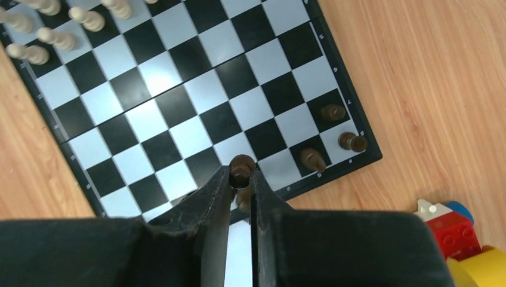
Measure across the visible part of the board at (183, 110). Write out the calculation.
True span ≈ 30.8 cm
Edge pixels: (39, 110), (363, 110)
Span in the image = 363 − 39 = 324 px
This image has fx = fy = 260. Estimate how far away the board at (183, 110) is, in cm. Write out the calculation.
Depth = focal length × true span ÷ span in the image = 260 × 30.8 ÷ 324 = 24.7 cm
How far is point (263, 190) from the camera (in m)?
0.104
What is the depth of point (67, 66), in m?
0.238
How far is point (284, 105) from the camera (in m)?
0.236
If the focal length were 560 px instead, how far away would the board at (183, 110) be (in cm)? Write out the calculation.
Depth = focal length × true span ÷ span in the image = 560 × 30.8 ÷ 324 = 53.2 cm
